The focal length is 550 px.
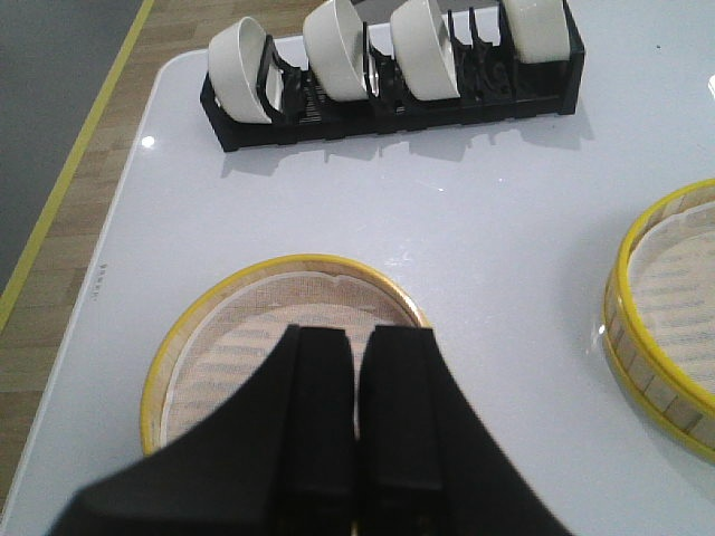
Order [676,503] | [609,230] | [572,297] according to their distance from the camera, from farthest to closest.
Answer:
[609,230]
[572,297]
[676,503]

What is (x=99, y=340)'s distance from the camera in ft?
1.693

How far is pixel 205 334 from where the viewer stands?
45.8 cm

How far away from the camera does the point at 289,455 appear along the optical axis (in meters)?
0.076

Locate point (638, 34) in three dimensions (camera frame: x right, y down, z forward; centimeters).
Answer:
(33.5, -25.0, 66.1)

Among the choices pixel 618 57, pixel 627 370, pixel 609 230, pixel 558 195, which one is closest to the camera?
pixel 627 370

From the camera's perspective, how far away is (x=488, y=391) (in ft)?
1.407

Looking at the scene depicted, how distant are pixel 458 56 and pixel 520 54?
83 mm

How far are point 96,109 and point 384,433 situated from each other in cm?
252.5

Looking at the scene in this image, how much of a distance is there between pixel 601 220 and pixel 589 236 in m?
0.022

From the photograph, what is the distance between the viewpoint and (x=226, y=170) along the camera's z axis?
63.0 centimetres

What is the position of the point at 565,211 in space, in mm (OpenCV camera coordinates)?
(196, -30, 521)

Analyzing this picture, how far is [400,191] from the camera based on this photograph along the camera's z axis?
56.9 centimetres

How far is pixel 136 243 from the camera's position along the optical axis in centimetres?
58.1

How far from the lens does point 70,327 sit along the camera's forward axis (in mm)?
528

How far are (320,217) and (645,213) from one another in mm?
296

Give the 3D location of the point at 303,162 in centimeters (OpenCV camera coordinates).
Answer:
(-6.2, -9.1, 61.8)

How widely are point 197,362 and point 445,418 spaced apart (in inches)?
15.81

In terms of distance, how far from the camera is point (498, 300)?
0.475 meters

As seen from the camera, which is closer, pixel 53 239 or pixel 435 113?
pixel 435 113

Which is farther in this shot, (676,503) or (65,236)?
(65,236)

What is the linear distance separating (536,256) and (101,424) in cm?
40.4
